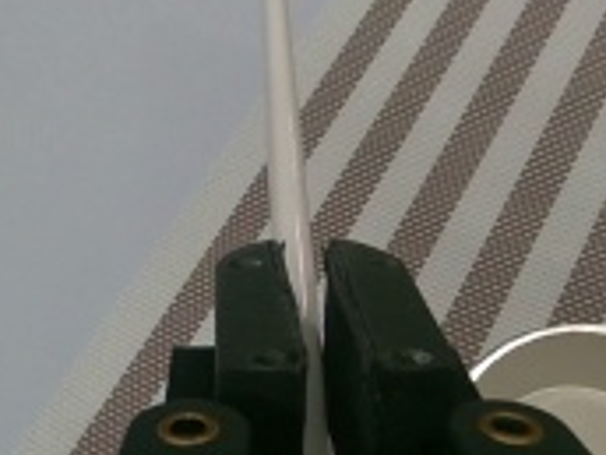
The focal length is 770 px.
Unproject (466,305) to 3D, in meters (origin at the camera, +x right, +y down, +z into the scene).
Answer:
(0.041, 0.020, 0.198)

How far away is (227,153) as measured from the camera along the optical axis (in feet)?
0.771

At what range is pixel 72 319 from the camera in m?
0.213

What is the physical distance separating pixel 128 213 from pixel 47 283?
0.105 ft

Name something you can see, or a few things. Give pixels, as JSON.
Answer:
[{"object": "rod", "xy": [283, 171]}]

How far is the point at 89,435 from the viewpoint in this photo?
0.638ft

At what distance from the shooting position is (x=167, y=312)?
8.26 inches

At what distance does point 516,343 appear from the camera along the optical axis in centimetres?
17.0

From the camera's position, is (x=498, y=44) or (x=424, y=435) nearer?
(x=424, y=435)

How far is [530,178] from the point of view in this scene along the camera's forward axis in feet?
0.704

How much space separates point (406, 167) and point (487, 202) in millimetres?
25

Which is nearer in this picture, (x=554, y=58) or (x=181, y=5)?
(x=554, y=58)

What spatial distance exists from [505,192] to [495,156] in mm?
12

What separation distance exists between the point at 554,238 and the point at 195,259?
0.097 m

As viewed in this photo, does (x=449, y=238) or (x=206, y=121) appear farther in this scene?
(x=206, y=121)

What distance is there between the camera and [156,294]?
0.700ft

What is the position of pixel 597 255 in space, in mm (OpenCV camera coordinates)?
(74, 7, 200)

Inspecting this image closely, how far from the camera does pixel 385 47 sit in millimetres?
247
